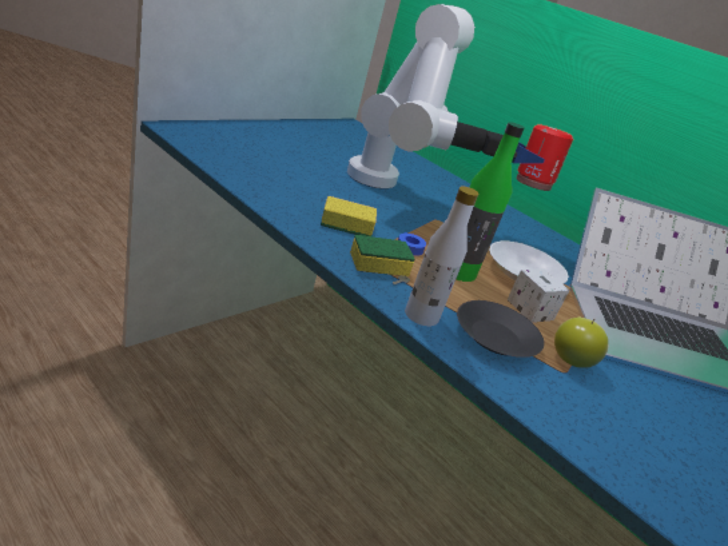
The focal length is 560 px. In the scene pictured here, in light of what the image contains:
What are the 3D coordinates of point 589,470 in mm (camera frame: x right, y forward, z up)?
(295, 721, -258)

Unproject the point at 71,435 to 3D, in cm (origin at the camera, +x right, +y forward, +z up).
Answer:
(-72.2, 139.4, -40.2)

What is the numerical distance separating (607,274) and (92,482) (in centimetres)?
124.3

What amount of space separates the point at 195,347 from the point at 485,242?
109.7 cm

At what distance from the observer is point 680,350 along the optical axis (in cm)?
103.3

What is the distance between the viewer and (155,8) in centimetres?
124.1

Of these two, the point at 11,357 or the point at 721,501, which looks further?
the point at 11,357

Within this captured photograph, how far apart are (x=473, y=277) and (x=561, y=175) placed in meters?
0.601

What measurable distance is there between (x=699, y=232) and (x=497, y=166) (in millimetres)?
531

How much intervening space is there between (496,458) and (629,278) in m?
0.779

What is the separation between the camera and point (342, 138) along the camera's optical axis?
1642mm

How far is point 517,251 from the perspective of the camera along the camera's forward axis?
3.981ft

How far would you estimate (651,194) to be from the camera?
4.441 ft

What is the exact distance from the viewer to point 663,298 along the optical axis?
1.162m

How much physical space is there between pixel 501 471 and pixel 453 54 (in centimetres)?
117.4

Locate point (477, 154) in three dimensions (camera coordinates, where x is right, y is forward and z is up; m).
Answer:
(0.341, 1.669, 0.357)

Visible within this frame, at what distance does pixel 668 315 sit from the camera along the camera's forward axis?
1.148m

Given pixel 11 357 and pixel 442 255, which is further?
pixel 11 357

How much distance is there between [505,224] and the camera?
54.62 inches

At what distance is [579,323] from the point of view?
89.1 centimetres
